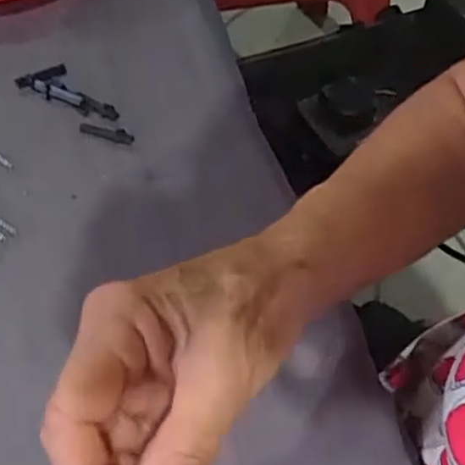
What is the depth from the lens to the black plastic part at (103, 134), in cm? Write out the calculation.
Edge pixels: (79, 129), (134, 138)
True size parallel to the image plane ~ 3.5 cm
Size in the image = sqrt((134 - 79)**2 + (138 - 129)**2) = 56 px
Focal length ~ 670 px
Distance = focal length * true size / size in the image = 670 * 3.5 / 56 = 41.9 cm
